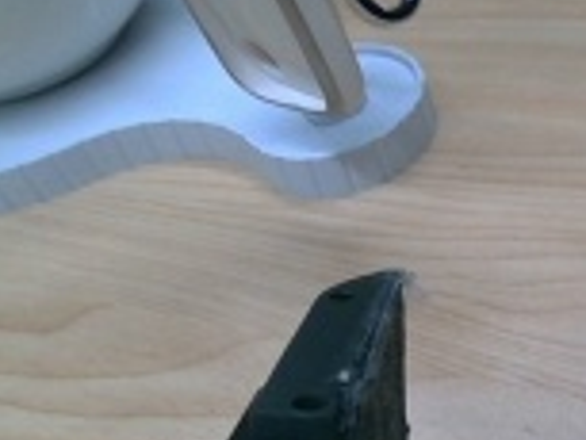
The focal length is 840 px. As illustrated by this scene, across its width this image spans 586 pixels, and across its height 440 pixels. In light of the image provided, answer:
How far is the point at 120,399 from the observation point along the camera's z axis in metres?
0.225

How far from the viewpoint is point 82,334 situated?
0.248 meters

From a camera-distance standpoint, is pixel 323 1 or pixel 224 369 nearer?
pixel 323 1

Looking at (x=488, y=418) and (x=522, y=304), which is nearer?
(x=488, y=418)

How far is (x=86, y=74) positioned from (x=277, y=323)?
0.483 feet

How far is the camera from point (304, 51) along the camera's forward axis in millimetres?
202

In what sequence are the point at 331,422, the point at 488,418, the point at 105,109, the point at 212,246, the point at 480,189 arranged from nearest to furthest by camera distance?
the point at 331,422
the point at 488,418
the point at 480,189
the point at 212,246
the point at 105,109

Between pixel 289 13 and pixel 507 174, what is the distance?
0.081m

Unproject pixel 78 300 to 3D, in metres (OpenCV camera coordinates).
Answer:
(-0.060, 0.024, 0.260)

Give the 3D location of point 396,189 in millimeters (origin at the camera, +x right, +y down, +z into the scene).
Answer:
(31, -9, 249)

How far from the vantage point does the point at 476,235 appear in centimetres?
22.4

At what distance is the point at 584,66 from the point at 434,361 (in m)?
0.122

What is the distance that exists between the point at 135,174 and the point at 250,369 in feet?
0.341

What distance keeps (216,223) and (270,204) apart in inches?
0.67

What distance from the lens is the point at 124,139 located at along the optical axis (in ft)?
0.972

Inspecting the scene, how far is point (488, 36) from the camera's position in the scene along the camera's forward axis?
29.3 centimetres

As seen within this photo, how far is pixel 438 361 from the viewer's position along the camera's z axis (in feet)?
0.648

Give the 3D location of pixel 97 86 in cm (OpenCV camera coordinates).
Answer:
(-6.5, -4.5, 32.1)

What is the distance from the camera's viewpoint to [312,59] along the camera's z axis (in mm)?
203

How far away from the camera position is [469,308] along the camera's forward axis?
0.206 metres

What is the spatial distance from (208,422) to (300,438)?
0.456ft

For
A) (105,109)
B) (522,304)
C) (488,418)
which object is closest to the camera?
(488,418)

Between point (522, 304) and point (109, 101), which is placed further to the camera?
point (109, 101)
